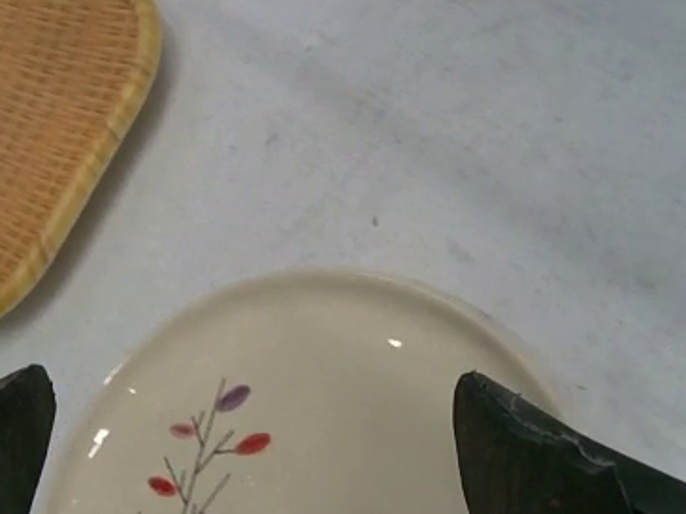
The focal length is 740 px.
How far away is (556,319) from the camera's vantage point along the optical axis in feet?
0.803

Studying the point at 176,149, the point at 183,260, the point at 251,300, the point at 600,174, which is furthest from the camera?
the point at 176,149

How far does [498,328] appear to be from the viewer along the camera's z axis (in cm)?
24.6

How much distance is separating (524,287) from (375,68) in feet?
0.383

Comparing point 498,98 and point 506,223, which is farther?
point 498,98

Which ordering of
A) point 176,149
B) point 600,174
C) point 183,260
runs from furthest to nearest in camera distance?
point 176,149 → point 183,260 → point 600,174

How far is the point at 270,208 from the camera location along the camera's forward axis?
309 mm

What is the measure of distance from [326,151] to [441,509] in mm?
150

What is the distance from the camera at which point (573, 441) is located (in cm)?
10.7

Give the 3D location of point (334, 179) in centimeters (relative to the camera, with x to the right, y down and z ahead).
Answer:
(-0.4, -3.1, 30.1)

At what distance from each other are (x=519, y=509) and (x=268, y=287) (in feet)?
0.599

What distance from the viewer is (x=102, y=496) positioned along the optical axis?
0.277 m

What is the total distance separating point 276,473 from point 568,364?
105 millimetres

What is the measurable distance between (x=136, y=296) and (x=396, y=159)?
5.00 inches

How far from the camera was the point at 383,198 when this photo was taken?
0.946 ft

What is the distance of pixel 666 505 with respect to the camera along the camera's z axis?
0.084 meters

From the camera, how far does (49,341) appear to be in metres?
0.330

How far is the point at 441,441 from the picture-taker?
239 millimetres

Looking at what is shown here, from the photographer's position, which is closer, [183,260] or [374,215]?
[374,215]

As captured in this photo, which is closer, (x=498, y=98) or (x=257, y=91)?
(x=498, y=98)

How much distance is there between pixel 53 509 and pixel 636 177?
0.814 feet

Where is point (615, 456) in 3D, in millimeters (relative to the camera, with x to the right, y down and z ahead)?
(37, 28, 103)

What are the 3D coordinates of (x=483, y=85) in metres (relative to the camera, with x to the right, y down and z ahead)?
(0.053, -0.065, 0.290)
